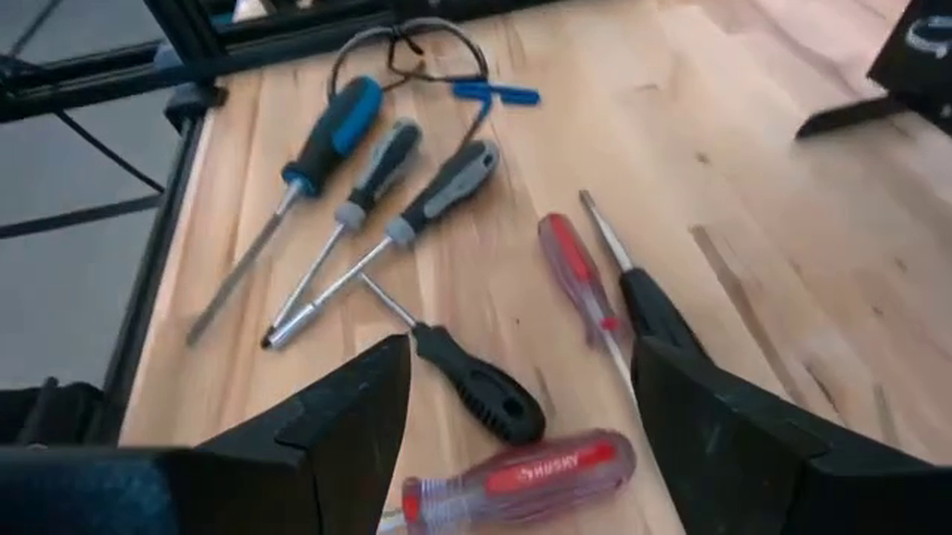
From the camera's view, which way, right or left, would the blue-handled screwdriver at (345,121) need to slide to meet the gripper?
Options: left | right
right
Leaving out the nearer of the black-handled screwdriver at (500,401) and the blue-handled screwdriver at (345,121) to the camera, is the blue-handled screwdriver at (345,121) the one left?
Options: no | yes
yes
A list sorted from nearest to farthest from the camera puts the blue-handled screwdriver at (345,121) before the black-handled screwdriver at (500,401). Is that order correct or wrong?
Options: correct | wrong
wrong
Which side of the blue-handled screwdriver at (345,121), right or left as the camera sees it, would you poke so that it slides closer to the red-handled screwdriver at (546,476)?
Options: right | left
left
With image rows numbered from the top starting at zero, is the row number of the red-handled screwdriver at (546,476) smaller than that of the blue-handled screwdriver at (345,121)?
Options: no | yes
no
